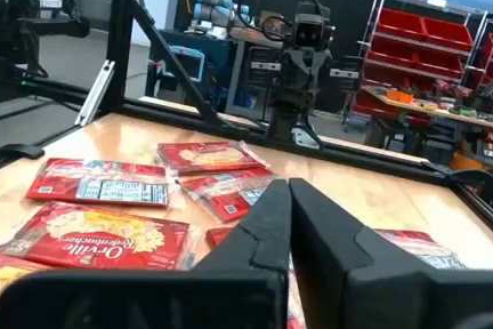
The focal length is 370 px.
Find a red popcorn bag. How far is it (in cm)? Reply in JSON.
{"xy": [73, 235], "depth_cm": 35.6}
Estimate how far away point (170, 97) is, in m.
2.881
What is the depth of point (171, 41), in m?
2.735
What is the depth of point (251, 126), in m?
0.807
